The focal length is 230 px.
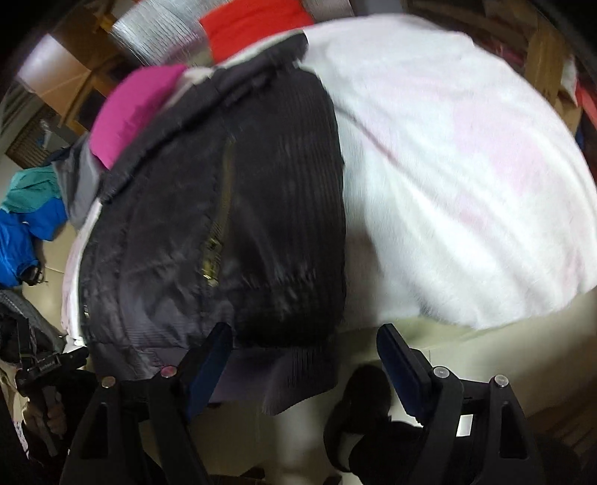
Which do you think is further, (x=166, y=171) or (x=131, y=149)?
(x=131, y=149)

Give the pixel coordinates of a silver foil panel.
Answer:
(161, 33)

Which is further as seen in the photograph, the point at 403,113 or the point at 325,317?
the point at 403,113

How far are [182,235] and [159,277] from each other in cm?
4.1

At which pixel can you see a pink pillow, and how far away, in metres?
[134,108], 0.402 metres

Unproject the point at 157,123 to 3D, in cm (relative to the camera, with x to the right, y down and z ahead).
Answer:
(-23.7, -22.6, 26.7)

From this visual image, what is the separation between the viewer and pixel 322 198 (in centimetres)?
13.3

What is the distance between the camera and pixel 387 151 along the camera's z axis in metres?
0.141

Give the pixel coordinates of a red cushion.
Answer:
(253,22)

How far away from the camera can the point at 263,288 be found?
130 mm

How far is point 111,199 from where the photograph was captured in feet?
1.111

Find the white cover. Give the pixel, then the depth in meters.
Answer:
(466, 168), 0.121 meters

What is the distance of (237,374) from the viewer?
145 mm

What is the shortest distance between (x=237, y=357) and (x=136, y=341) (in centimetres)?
12.4

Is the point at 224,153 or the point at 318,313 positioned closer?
the point at 318,313

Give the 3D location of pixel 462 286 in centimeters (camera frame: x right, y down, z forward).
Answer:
(9.2, 1.4, 10.9)

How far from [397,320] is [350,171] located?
0.334 ft

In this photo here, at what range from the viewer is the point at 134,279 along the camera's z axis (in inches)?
7.03

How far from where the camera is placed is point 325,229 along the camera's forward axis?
12.7cm

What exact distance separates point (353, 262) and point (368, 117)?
0.125 metres

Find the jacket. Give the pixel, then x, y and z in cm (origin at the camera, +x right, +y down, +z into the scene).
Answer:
(223, 223), at (-5.7, -2.8, 15.8)

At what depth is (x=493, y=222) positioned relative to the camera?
0.351ft
